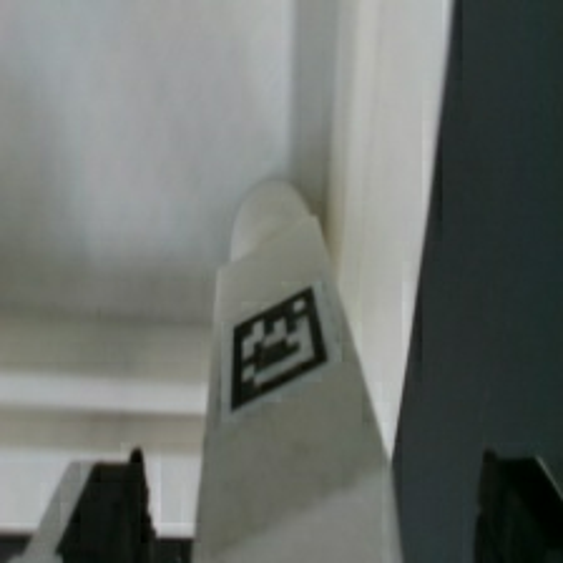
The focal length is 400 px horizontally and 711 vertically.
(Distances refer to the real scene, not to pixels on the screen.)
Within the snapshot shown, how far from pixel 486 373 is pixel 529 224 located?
4.1 centimetres

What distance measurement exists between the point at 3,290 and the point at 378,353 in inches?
5.36

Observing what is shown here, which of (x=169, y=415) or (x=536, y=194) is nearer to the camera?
(x=169, y=415)

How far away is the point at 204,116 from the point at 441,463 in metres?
0.141

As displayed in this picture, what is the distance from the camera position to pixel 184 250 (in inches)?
5.91

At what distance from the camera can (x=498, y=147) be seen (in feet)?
0.525

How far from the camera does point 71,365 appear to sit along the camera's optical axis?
0.475 ft

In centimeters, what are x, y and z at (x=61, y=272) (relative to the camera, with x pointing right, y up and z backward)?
(-8.2, 0.1, -14.6)

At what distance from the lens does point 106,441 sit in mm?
138

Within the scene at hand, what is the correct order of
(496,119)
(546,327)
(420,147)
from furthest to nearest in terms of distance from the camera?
(546,327)
(496,119)
(420,147)

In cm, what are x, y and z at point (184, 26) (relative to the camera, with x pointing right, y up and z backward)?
(-3.4, 4.7, -13.4)

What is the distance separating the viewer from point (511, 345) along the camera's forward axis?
18.1 cm

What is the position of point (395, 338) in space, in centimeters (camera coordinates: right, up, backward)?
(3.9, -1.2, -13.9)

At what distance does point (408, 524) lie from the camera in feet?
0.642

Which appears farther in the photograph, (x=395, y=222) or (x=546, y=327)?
(x=546, y=327)

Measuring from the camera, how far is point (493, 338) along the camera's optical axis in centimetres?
17.9

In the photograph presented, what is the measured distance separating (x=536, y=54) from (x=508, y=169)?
2.6 cm

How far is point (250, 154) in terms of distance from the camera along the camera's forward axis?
145 millimetres

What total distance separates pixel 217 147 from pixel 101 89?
0.040 meters

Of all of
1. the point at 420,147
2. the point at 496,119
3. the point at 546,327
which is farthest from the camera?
the point at 546,327

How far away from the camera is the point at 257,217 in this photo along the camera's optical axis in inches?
5.03

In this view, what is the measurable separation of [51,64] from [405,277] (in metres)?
0.125

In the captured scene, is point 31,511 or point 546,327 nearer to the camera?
point 31,511
